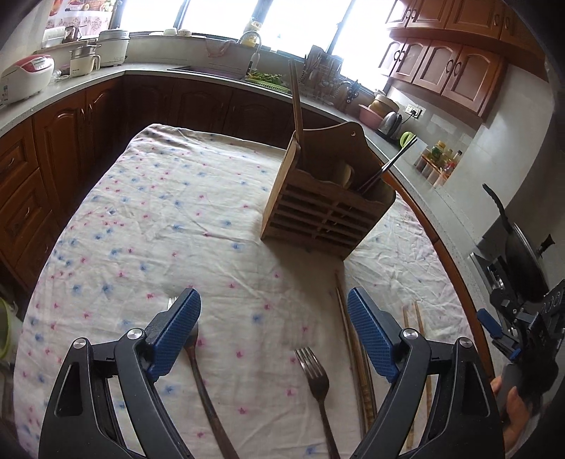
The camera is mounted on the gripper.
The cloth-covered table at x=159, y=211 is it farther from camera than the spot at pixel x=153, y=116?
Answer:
no
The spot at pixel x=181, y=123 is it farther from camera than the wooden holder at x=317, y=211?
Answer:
yes
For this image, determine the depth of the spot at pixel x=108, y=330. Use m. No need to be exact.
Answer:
0.15 m
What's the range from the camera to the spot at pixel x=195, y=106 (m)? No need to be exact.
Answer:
1.05 m
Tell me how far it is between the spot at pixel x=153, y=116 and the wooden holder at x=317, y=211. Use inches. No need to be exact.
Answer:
51 in
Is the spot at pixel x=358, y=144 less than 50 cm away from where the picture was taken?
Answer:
yes
